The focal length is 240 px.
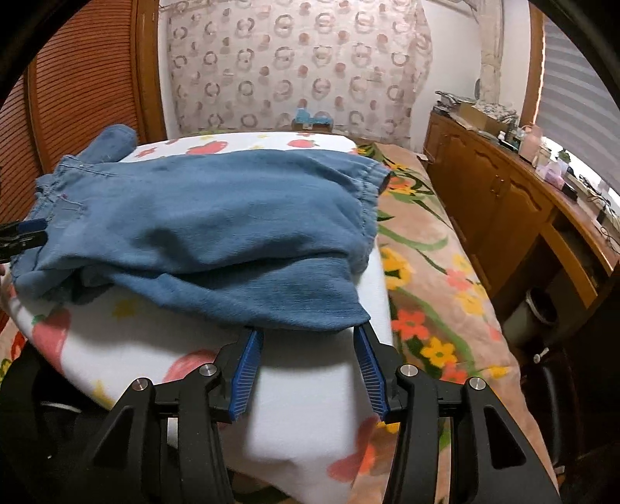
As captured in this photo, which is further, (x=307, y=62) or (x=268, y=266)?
(x=307, y=62)

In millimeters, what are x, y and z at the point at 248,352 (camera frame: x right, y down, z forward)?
(-22, 34, 92)

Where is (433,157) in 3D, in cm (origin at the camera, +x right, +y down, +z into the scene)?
(107.9, -92.5, 168.2)

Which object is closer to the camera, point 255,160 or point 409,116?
point 255,160

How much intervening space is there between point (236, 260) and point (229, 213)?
2.6 centimetres

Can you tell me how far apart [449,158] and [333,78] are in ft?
3.818

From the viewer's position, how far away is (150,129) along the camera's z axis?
3.852 ft

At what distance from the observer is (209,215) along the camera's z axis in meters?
0.116

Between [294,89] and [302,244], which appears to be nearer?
[302,244]

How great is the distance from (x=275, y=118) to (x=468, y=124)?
1.618m

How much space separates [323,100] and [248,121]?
2.334ft

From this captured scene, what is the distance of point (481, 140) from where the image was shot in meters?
1.036

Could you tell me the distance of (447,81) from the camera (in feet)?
4.499

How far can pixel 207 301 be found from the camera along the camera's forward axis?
10.6cm

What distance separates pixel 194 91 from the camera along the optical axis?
1.688 metres

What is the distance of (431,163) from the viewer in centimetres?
173.3

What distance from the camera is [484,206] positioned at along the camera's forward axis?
1.077m

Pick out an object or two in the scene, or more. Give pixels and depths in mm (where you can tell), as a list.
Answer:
- floral bedspread (426, 279)
- wooden louvred wall (78, 85)
- hems (310, 299): 113 mm
- long wooden cabinet (515, 202)
